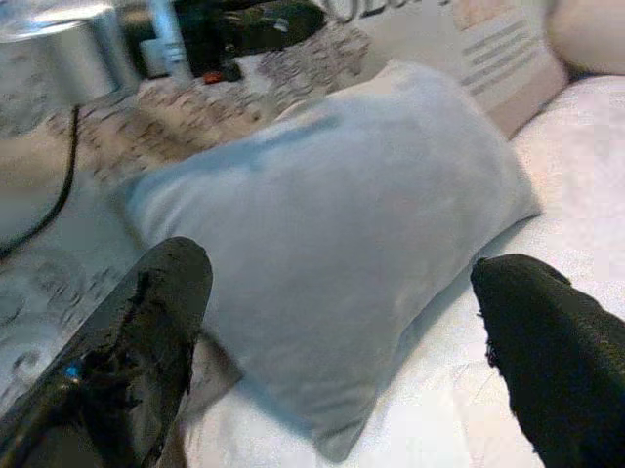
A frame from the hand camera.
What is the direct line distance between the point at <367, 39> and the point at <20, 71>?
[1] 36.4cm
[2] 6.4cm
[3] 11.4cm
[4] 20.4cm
[1]
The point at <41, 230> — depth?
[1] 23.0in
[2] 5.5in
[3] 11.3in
[3]
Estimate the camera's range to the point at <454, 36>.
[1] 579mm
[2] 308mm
[1]
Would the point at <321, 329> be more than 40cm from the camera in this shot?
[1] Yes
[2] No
[2]
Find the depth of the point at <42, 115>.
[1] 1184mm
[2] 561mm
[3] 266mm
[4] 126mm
[3]
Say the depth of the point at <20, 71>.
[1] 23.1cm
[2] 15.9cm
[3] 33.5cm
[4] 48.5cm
[1]
